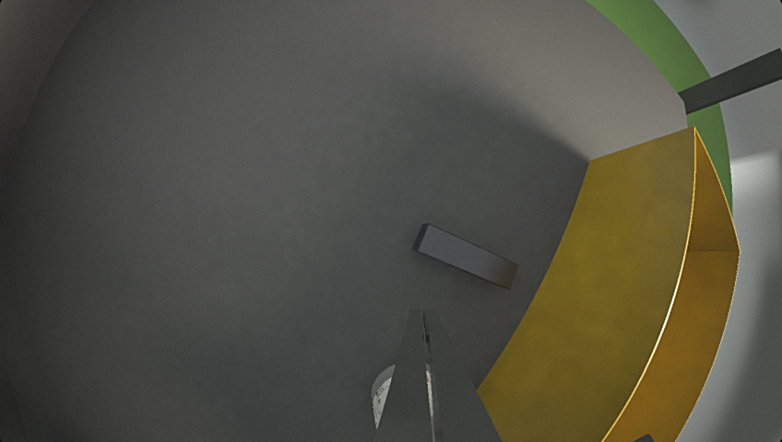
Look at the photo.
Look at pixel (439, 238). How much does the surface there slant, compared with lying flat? 0 deg
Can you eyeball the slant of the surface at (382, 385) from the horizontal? 90 deg
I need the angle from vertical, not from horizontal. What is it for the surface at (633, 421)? 0 deg
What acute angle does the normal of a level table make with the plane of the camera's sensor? 81 deg
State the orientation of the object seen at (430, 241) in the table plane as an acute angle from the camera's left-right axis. 23 deg
